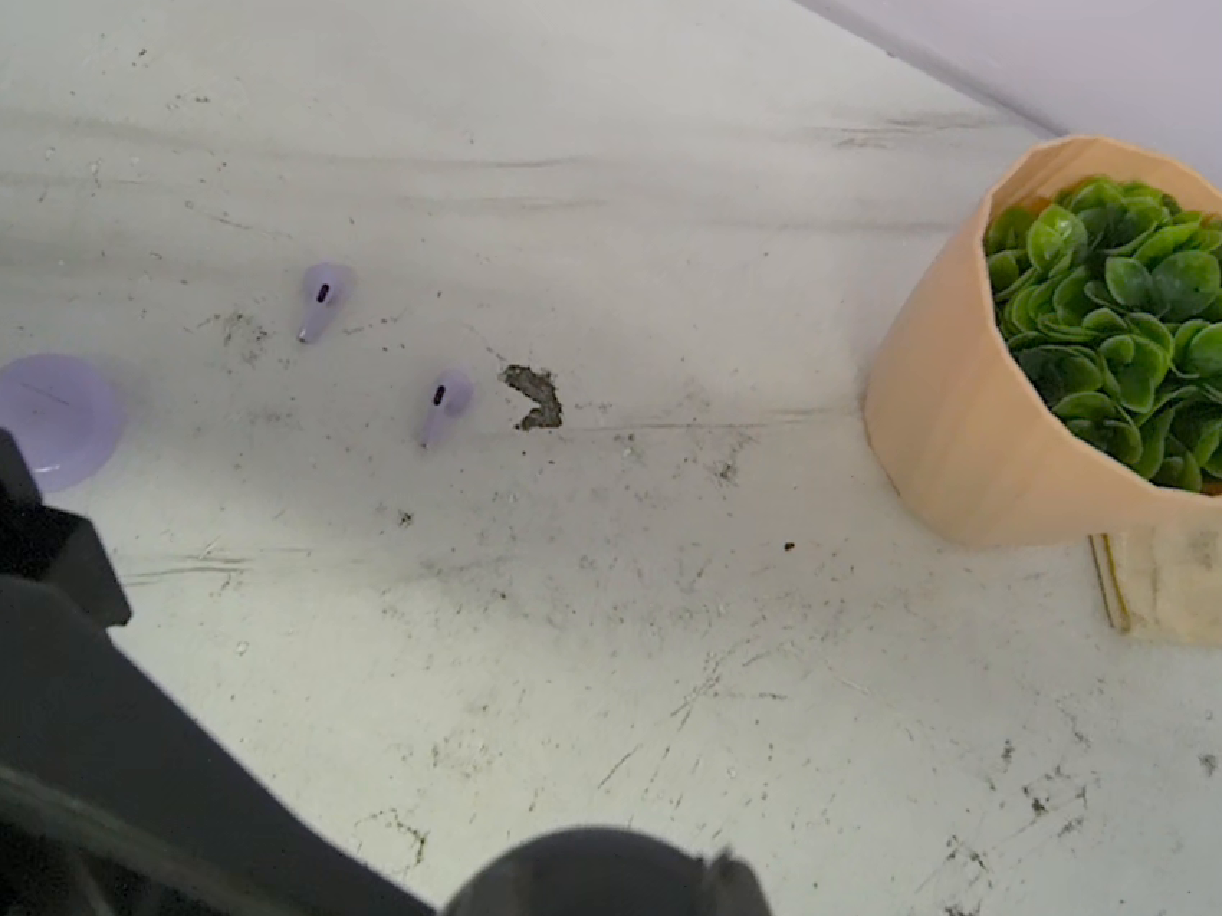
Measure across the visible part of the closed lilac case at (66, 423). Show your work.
Real size ≈ 4.9 cm
Opposite edges: (8, 364), (106, 464)
Size in pixels = sqrt((106 - 8)^2 + (464 - 364)^2) = 140 px
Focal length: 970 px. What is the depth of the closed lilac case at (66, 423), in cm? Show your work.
Distance from the camera = focal length * real size / size in pixels = 970 * 4.9 / 140 = 34.0 cm
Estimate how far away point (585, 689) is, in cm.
37.2
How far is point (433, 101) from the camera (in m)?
0.464
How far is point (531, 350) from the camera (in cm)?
42.4
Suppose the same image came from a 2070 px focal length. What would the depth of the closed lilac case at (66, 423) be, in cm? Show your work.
Distance from the camera = focal length * real size / size in pixels = 2070 * 4.9 / 140 = 72.5 cm
